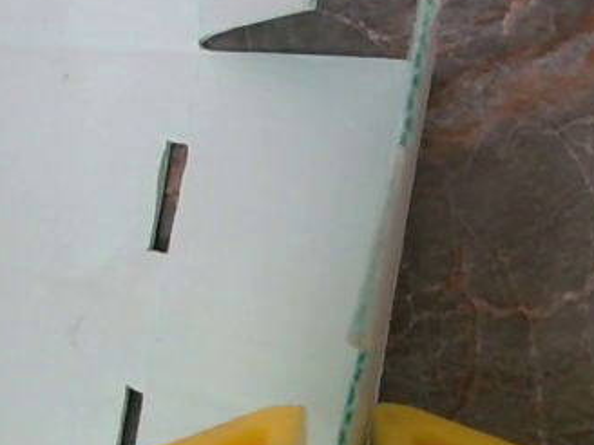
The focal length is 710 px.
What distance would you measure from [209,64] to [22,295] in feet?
0.207

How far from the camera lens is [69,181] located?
5.67 inches

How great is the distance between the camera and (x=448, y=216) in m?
0.106

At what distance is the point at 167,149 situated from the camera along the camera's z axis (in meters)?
0.133

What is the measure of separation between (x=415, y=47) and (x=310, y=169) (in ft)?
0.087

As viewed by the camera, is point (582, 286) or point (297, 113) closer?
point (582, 286)

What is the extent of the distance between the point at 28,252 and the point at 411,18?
3.61 inches

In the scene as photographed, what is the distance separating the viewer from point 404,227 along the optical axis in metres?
0.109

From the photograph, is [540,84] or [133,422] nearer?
[540,84]

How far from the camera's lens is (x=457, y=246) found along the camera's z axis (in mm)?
106

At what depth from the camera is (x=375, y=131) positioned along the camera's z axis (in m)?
0.112

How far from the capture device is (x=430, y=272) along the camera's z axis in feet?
0.353

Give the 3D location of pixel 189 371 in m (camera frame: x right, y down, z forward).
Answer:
(-0.019, 0.026, 0.129)

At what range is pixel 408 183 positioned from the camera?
10.7 centimetres

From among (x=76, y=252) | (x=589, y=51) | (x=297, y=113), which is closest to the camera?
(x=589, y=51)

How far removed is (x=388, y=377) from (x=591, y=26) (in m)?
0.060

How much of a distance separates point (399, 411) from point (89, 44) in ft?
0.321

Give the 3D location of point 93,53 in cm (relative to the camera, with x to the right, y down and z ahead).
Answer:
(-4.1, -3.4, 14.3)

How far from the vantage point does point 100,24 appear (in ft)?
0.467

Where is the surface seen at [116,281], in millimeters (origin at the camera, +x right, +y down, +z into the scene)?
(-34, 11, 137)

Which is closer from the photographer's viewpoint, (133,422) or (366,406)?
(366,406)

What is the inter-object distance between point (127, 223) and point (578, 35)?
8.6cm

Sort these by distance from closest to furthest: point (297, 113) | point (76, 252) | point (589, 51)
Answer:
point (589, 51) < point (297, 113) < point (76, 252)
